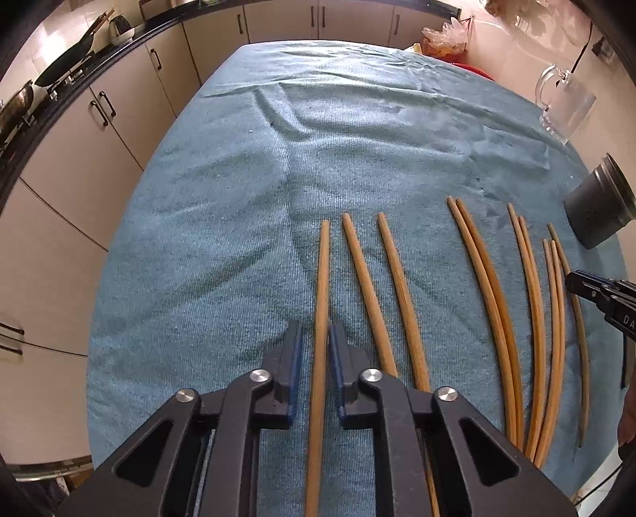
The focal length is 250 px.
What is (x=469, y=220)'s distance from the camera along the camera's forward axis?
15.2cm

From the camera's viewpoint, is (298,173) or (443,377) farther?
(298,173)

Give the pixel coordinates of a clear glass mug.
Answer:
(565,103)

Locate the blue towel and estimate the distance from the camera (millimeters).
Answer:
(223, 247), 144 millimeters

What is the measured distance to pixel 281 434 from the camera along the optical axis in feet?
0.342

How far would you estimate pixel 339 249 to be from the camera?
14.5cm

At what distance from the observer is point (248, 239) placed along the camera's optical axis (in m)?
0.147

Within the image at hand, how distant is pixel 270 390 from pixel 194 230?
11.9cm

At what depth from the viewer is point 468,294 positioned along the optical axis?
13.5cm

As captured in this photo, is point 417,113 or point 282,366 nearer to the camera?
point 282,366

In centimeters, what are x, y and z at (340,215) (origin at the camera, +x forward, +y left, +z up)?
(15.4, -1.6, 3.1)

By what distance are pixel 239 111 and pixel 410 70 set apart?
26.3cm

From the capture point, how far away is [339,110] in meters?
0.199

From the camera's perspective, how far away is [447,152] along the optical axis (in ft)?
0.602

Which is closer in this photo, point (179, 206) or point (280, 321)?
point (280, 321)

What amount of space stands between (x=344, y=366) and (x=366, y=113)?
0.716ft

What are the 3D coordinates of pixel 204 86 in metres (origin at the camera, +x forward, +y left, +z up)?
(0.229, 0.145, 0.232)

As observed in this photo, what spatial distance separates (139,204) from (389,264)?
0.195 meters

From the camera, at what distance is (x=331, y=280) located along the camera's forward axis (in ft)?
0.452
